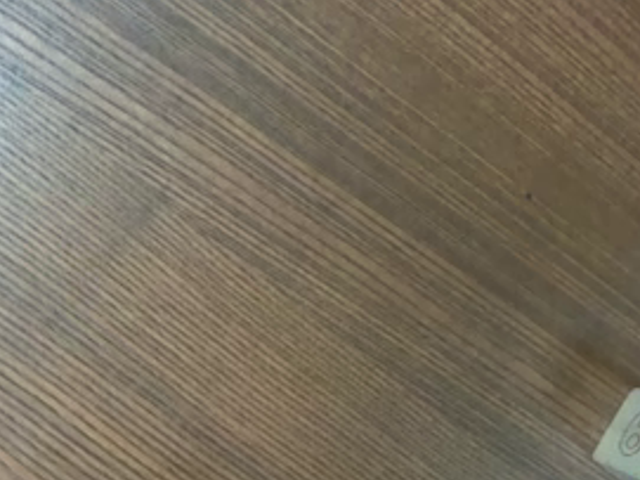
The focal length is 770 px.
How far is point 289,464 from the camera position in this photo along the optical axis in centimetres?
23.5

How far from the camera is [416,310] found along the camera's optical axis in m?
0.245

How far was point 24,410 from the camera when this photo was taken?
0.220 m

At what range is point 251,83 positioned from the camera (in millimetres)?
236

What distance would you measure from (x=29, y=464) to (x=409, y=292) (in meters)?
0.126

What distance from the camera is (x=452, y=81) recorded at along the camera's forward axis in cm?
25.0

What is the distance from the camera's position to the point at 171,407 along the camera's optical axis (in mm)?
228

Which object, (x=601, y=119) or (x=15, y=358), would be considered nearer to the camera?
(x=15, y=358)

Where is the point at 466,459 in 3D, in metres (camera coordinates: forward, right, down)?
(0.247, 0.048, 0.072)

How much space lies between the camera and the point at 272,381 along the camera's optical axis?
0.235 meters

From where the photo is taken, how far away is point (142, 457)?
0.743ft

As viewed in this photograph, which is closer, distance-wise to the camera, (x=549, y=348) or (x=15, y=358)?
(x=15, y=358)

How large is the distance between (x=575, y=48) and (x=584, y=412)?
0.402ft

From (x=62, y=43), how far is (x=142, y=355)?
0.093m

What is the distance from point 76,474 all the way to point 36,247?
0.067 meters

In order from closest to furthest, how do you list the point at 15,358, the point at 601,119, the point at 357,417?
1. the point at 15,358
2. the point at 357,417
3. the point at 601,119

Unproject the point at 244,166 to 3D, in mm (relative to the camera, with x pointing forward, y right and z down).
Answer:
(235, -23, -22)

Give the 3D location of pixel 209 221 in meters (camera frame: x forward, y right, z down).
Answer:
(0.233, -0.033, -0.005)

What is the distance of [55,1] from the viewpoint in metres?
0.226

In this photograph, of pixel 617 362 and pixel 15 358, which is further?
pixel 617 362

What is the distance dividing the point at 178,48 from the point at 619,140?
0.149 m

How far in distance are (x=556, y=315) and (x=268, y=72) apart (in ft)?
0.404

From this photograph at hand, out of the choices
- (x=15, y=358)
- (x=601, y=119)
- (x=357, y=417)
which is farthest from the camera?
(x=601, y=119)
